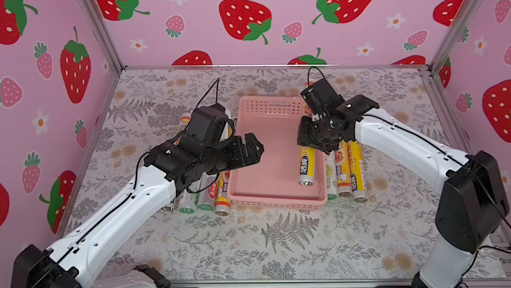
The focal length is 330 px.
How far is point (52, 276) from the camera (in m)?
0.462
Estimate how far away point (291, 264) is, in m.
0.816
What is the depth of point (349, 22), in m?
1.121
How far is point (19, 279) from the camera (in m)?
0.407
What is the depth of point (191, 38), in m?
1.176
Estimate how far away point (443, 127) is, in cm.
108.1
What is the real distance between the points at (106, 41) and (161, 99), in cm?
27.4
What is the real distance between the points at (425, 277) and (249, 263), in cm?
39.1
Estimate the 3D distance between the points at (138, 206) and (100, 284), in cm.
16.3
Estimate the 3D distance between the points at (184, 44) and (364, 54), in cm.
66.5
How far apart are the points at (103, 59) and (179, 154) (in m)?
0.793
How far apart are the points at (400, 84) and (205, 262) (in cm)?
86.4
